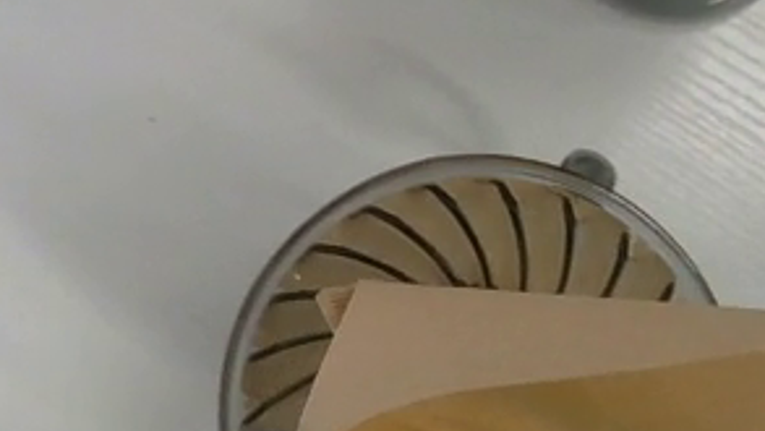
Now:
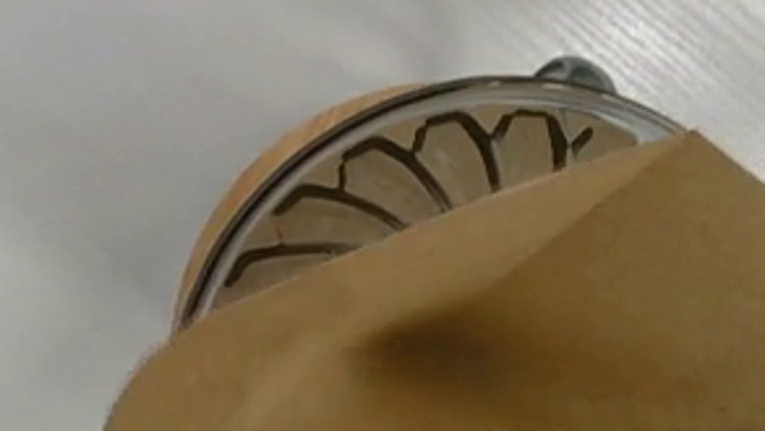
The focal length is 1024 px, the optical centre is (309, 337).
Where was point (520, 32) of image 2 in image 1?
[554, 135]
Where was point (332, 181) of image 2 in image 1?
[338, 240]
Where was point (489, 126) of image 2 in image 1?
[455, 194]
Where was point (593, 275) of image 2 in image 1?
moved
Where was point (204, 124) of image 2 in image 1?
[289, 227]
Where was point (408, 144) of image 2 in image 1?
[396, 211]
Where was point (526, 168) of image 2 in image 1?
[494, 224]
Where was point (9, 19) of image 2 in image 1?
[131, 153]
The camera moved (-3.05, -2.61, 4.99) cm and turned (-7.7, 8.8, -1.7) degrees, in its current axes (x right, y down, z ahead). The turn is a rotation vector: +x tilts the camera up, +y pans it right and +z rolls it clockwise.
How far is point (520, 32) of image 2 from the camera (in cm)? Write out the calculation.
Match in image 1: (554, 135)
Lens distortion: small
Without the rotation = (554, 135) rotated by (7.7, -8.8, 1.7) degrees = (406, -1)
Parallax in x = 406 - 520 = -114 px
Pixels from centre = 406 - 309 = 97 px
Depth = (focal length × move right - pixels from centre × move ahead) / parallax = (1024 × (-3.05) - 97 × 4.99) / (-114) = (-3123.2 - 484.03) / (-114) = -3607.23 / (-114) = 31.6 cm
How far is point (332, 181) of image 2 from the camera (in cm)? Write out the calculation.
Match in image 1: (338, 240)
Lens distortion: small
Without the rotation = (338, 240) rotated by (7.7, -8.8, 1.7) degrees = (184, 96)
Parallax in x = 184 - 332 = -148 px
Pixels from centre = 184 - 309 = -125 px
Depth = (focal length × move right - pixels from centre × move ahead) / parallax = (1024 × (-3.05) - (-125) × 4.99) / (-148) = (-3123.2 - (-623.75)) / (-148) = -2499.45 / (-148) = 16.9 cm
